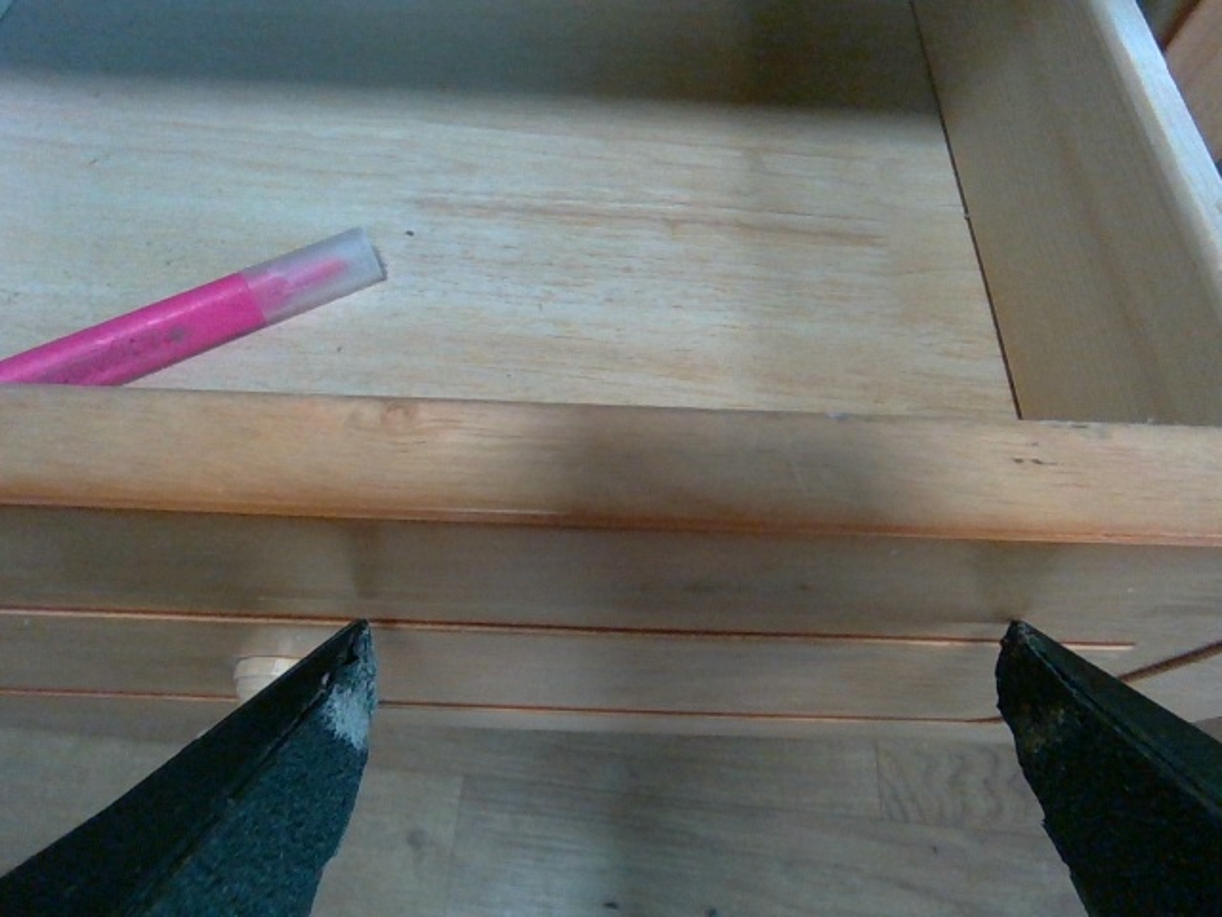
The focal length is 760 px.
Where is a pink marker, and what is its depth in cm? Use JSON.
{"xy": [182, 331], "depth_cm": 20.3}
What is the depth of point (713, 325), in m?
0.22
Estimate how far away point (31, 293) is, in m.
0.21
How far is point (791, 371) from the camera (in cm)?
21.1
